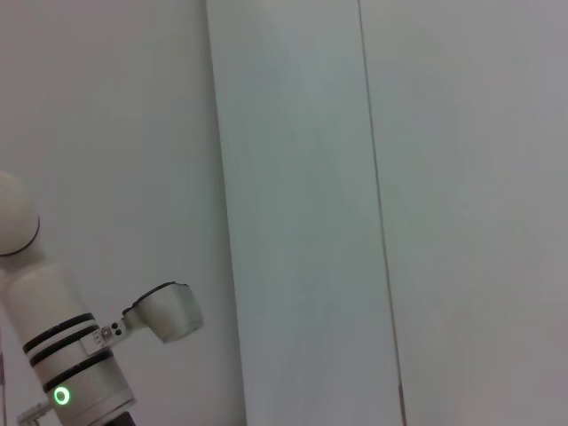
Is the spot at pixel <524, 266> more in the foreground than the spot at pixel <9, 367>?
yes
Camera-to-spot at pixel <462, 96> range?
17.5 in
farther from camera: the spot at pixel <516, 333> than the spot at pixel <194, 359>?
no
